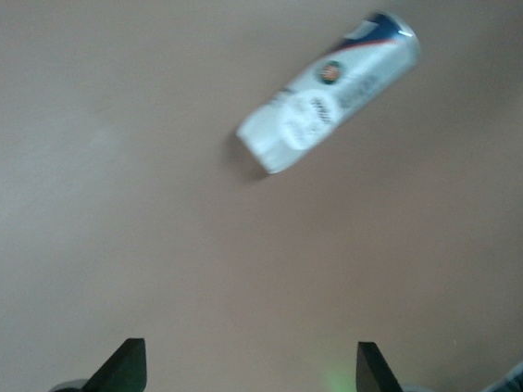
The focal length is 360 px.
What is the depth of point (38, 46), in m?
0.38
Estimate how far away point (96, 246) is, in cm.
47.0
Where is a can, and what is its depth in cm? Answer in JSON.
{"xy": [329, 93], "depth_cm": 39.4}
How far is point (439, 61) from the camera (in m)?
0.48
